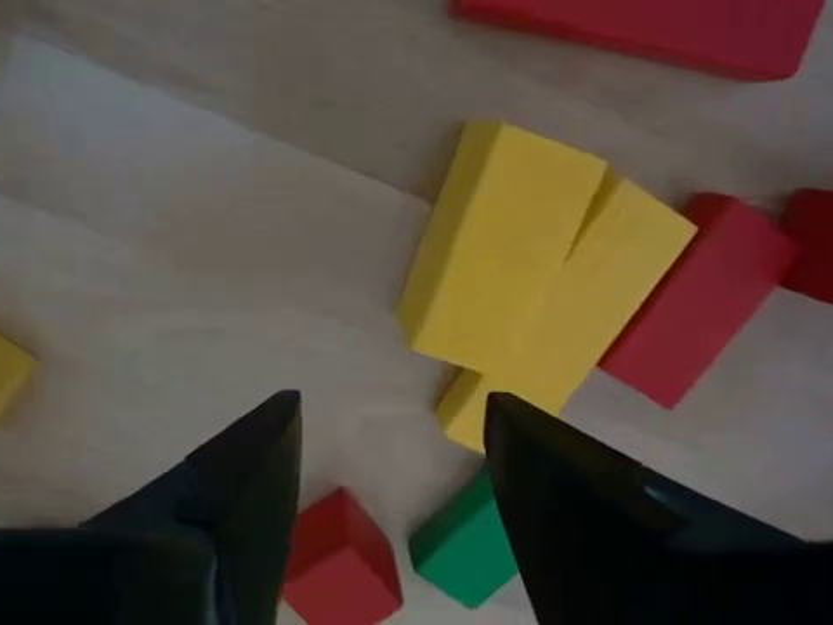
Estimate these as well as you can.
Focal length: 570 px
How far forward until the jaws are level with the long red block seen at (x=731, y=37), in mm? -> 61 mm
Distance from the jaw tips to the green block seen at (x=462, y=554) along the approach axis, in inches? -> 2.0 in
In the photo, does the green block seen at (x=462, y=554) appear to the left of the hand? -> no
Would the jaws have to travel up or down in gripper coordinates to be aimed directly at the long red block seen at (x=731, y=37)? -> up
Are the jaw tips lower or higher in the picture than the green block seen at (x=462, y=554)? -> higher
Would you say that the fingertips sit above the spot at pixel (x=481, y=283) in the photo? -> no
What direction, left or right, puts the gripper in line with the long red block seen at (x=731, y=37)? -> right
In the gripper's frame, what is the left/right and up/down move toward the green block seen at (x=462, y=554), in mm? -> right 30 mm, down 84 mm
